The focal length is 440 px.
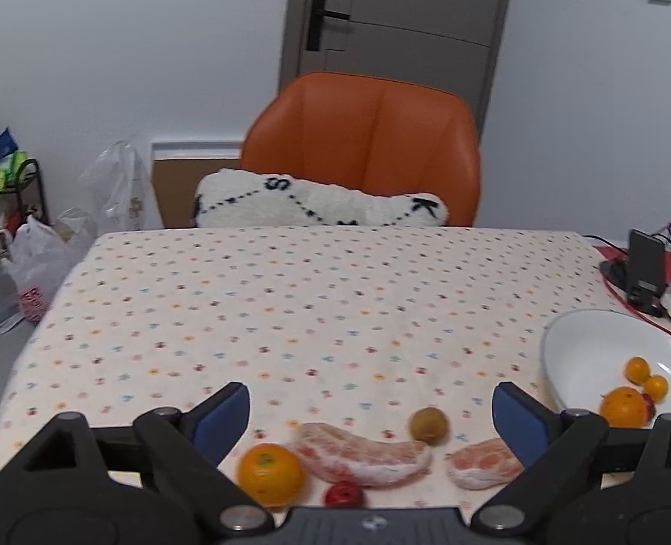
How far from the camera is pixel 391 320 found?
1.319 ft

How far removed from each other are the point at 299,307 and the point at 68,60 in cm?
159.6

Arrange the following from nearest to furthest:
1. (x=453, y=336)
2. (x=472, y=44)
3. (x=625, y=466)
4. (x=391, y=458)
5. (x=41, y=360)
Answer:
(x=625, y=466)
(x=391, y=458)
(x=41, y=360)
(x=453, y=336)
(x=472, y=44)

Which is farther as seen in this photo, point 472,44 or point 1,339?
point 472,44

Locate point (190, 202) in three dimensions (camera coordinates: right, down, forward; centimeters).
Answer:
(-56.7, -27.1, 164.3)

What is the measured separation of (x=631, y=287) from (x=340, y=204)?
1.665 feet

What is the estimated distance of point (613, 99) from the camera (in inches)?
40.88

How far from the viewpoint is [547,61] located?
4.313ft

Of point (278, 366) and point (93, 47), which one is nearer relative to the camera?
point (278, 366)

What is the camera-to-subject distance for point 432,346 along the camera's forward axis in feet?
1.220

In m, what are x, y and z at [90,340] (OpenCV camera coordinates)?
(-0.212, 0.057, 0.335)

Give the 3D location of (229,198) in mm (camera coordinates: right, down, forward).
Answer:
(-196, -135, 789)

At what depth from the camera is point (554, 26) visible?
4.078ft

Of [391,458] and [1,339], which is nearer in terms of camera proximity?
[391,458]

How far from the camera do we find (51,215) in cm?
161.3

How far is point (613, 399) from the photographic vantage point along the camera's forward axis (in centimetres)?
27.8

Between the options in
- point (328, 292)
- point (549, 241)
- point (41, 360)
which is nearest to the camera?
point (41, 360)

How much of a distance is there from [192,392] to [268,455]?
10.1cm

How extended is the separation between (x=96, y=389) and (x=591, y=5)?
5.124 feet

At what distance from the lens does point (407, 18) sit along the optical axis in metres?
1.493

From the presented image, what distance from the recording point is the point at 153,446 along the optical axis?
8.1 centimetres

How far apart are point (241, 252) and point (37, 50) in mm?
1564

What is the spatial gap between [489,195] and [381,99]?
106.4 centimetres
